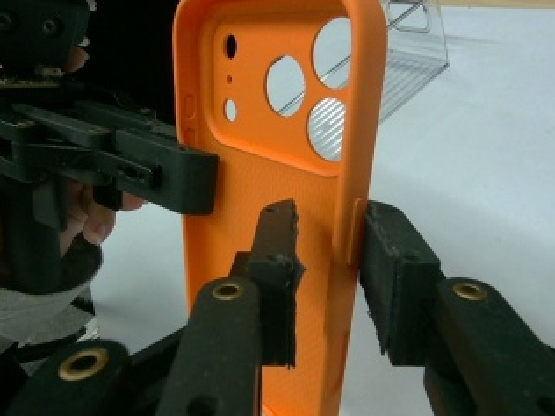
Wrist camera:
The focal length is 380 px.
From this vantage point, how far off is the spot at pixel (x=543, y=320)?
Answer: About 18.2 centimeters
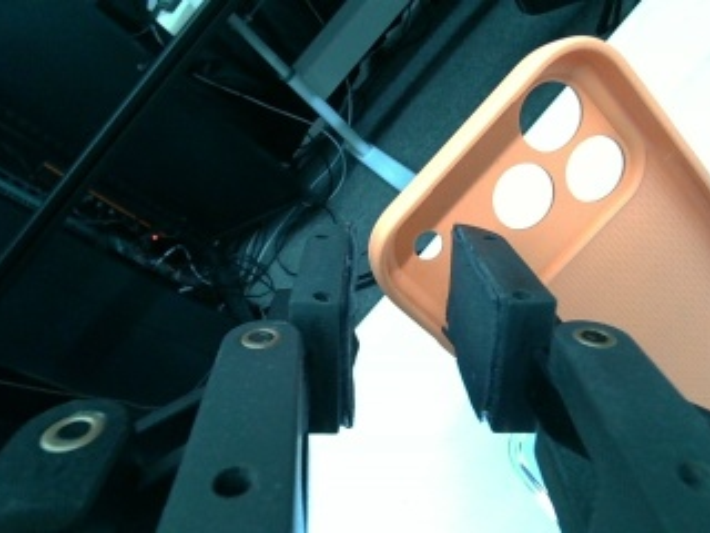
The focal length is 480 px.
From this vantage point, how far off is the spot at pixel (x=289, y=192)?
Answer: About 160.9 centimeters
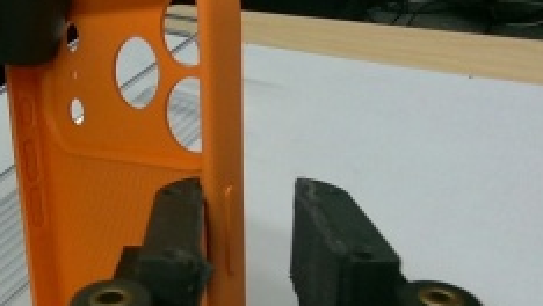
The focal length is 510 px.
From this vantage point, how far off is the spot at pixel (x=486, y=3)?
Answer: About 172.7 centimeters
